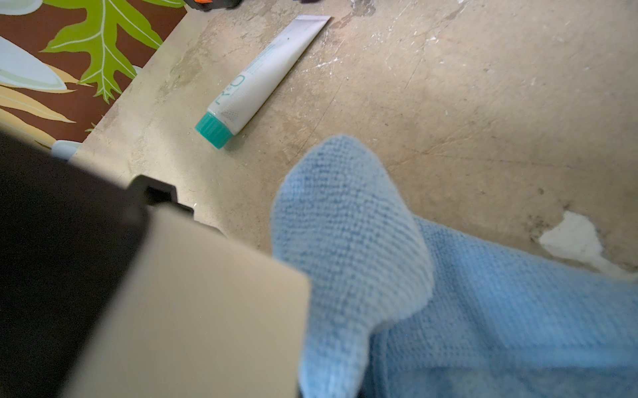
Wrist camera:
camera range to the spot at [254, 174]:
0.194 m
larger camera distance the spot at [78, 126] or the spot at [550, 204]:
the spot at [78, 126]
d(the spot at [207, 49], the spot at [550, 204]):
0.390 m
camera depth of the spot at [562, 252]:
0.098 m
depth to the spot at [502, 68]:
0.133 m
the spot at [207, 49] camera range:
0.314 m
